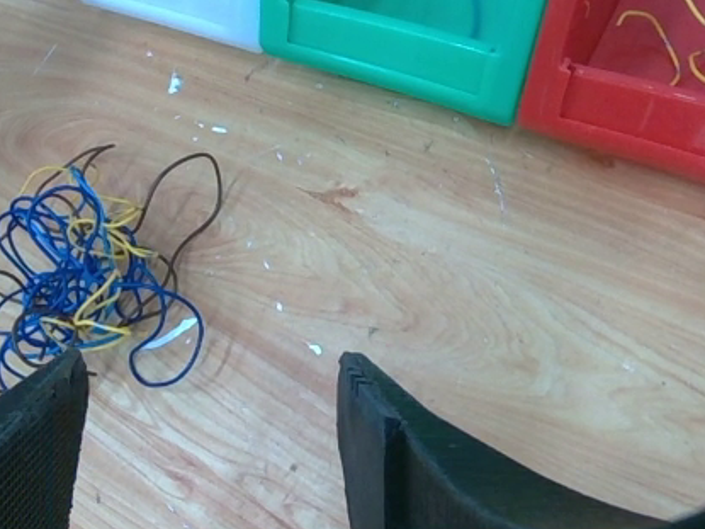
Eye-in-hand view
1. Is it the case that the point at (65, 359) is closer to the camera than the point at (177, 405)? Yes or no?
yes
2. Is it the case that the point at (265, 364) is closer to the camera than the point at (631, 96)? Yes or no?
no
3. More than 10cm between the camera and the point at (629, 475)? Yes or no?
yes
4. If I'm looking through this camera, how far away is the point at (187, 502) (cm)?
30.7cm
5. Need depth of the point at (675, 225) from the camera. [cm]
30.3cm
